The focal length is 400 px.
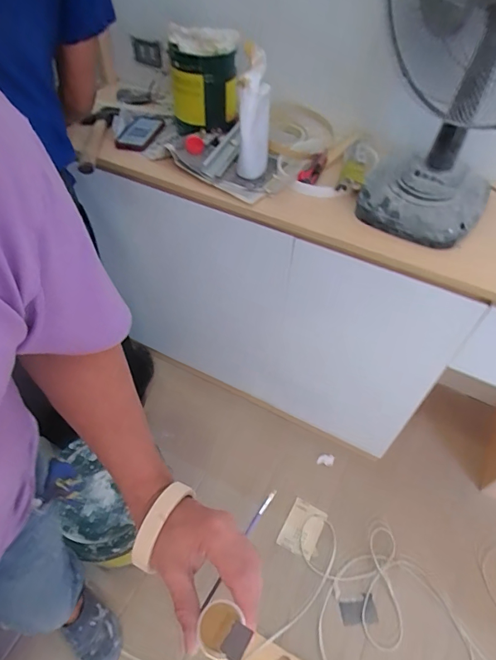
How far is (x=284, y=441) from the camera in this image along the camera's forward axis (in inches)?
56.75

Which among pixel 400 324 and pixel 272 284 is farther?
pixel 272 284

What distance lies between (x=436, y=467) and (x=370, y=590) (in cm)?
47.3

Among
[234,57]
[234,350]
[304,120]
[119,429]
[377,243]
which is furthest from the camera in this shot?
[234,350]

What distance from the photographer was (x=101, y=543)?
0.921 meters

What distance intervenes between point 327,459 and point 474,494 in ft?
1.633

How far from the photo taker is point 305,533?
1251 millimetres

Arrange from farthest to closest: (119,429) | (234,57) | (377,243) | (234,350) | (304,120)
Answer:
(234,350)
(304,120)
(234,57)
(377,243)
(119,429)

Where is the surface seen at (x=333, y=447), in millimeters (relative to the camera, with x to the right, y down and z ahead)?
(304, 418, 1423)

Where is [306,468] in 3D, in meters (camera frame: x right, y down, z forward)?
(0.202, 0.479, 1.381)

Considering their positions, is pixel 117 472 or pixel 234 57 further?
pixel 234 57

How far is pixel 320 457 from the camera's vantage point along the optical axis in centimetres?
140.5

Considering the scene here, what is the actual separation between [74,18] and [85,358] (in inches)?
22.70

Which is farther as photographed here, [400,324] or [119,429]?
[400,324]

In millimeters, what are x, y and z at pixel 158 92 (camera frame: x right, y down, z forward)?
(-252, -672, 1131)

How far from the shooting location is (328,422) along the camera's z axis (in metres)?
1.250

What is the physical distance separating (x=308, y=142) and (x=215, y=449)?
102.7 centimetres

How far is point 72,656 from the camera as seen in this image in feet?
3.392

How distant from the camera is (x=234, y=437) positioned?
57.19 inches

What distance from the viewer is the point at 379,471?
4.514 feet

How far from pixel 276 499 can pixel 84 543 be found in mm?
615

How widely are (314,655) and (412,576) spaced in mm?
364

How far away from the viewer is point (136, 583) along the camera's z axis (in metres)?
1.133
